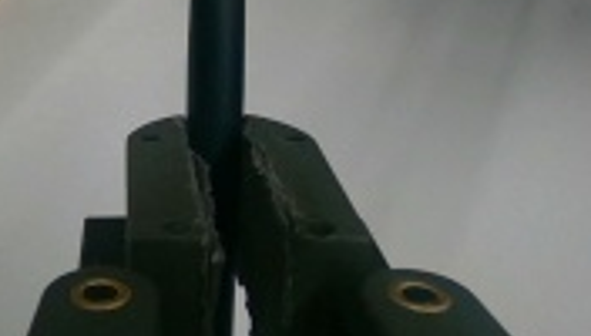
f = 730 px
distance from camera to the point at <565, 283>	9.5 inches
the point at <129, 290> distance from lens	2.5 inches
greater camera distance (the point at <468, 183>, the point at <230, 15>)	The point at <468, 183>
the point at <381, 223> distance from lens	9.2 inches
distance from camera to the point at <216, 146>	3.5 inches
camera depth of the point at <313, 253>	2.8 inches
est. distance the point at <565, 283> to the point at <381, 223>	2.3 inches
